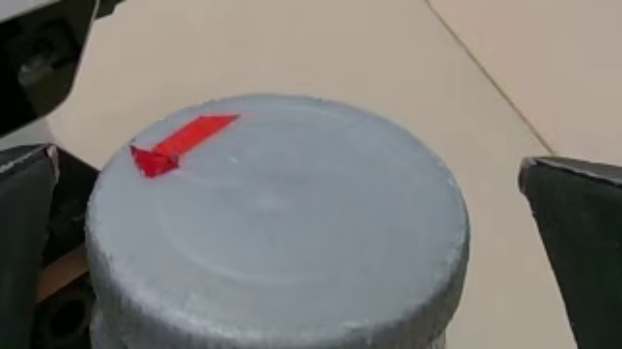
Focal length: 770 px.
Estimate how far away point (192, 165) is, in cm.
10.1
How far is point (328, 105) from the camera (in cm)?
11.2
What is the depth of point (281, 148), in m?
0.10
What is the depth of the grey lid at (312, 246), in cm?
9.3
